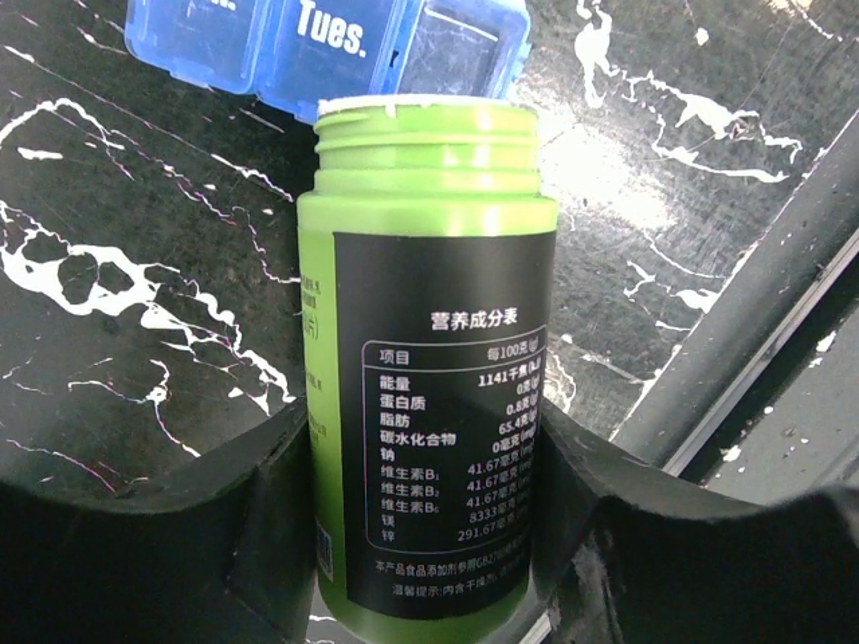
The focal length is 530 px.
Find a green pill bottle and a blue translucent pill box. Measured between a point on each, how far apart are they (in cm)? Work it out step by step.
Green pill bottle: pixel (427, 227), depth ~ 8.0 cm
Blue translucent pill box: pixel (290, 52), depth ~ 11.7 cm
Gap across the image ~ 5.6 cm
Depth gap = 11.7 - 8.0 = 3.7 cm
Distance = sqrt(gap across the image**2 + depth gap**2) = sqrt(5.6**2 + 3.7**2) = 6.7 cm
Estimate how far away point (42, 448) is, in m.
0.176
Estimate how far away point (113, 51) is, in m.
0.134
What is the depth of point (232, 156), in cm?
14.5
